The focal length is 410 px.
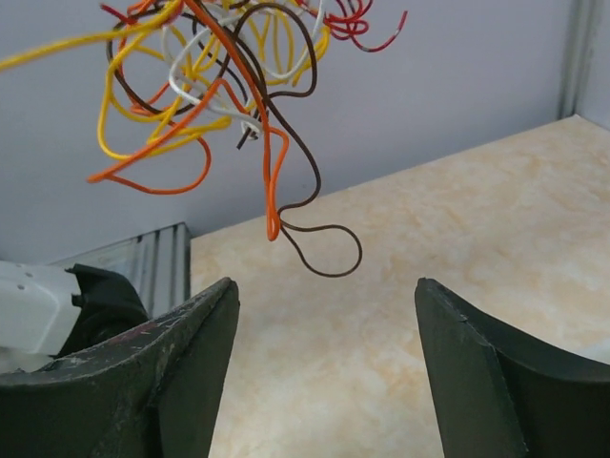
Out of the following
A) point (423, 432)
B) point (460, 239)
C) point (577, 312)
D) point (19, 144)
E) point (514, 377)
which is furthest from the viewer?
point (19, 144)

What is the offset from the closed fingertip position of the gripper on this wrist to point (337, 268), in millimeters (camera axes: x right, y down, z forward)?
(35, 30, 389)

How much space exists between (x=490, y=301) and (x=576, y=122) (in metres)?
0.442

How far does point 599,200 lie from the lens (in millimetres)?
515

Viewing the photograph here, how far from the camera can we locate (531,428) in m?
0.062

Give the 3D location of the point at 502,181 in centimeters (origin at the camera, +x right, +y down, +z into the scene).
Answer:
(29.8, -7.1, 59.5)

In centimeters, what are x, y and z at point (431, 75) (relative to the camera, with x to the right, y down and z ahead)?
(20.5, -24.8, 65.2)

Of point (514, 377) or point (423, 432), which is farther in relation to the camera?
point (423, 432)

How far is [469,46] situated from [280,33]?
11.94 inches

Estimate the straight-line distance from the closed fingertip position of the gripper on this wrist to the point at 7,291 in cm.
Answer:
29.5

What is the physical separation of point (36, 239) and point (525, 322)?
0.704 meters

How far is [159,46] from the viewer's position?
1.831 feet

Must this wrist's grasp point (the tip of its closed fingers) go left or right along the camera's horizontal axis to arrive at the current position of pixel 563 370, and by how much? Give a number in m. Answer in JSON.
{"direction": "right", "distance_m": 0.034}

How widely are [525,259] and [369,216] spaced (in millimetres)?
223

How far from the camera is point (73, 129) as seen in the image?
597 millimetres

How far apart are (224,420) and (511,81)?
2.237 ft

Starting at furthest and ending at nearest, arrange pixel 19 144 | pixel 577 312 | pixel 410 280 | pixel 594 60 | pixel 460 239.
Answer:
pixel 594 60, pixel 19 144, pixel 460 239, pixel 410 280, pixel 577 312

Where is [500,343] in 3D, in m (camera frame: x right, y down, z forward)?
(0.041, 0.024, 0.083)

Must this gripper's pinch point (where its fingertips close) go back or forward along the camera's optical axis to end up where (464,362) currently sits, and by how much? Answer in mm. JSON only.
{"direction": "back", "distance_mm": 55}

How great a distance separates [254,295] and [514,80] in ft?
1.865

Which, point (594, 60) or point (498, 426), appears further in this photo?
point (594, 60)

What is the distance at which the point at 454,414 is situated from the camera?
0.103 meters

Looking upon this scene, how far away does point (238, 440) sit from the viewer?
39.2 cm

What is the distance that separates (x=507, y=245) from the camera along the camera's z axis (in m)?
0.495

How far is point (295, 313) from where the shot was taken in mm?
498

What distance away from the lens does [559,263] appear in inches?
17.88

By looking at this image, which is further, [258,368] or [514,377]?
[258,368]
